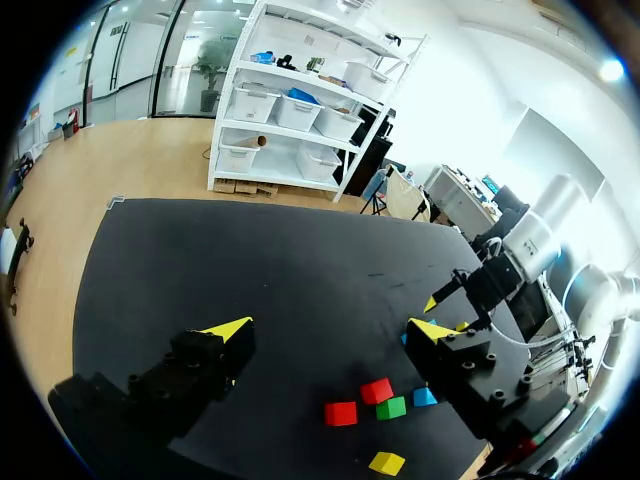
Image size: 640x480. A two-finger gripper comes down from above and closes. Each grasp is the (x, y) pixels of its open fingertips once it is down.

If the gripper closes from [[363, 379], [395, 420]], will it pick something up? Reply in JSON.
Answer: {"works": true}

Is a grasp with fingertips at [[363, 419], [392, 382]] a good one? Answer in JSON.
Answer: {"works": true}

